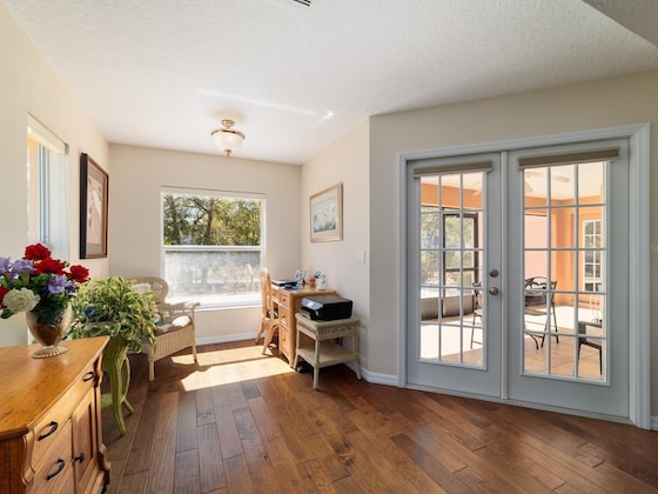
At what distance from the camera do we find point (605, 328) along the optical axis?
2274 millimetres

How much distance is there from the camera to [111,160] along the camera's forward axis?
326 cm

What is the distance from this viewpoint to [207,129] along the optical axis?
9.63 ft

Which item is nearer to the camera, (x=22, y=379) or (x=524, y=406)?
(x=22, y=379)

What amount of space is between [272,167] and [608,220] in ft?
11.4

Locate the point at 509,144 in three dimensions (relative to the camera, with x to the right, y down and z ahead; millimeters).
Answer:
(1413, -809, 2401)

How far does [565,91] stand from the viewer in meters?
2.28

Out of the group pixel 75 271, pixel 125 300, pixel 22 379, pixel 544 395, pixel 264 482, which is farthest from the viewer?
pixel 544 395

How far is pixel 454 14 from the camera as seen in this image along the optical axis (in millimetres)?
1586

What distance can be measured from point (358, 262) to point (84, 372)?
2223 millimetres

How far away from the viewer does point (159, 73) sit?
6.53ft

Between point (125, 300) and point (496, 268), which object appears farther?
point (496, 268)

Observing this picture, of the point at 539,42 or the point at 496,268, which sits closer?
the point at 539,42

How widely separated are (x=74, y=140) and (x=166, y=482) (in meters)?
2.51

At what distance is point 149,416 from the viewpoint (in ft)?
6.97

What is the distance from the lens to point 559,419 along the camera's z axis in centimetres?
223

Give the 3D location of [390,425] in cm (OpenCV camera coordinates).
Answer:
(43, 126, 212)

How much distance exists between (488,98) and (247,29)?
1908mm

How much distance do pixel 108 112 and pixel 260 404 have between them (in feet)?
9.22

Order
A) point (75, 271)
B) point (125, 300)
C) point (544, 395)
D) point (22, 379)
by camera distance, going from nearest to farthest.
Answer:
point (22, 379), point (75, 271), point (125, 300), point (544, 395)

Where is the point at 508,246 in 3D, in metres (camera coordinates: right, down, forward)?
(1.43, 0.00, 2.45)

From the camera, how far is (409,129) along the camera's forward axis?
2655 mm

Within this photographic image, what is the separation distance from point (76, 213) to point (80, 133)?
668 millimetres
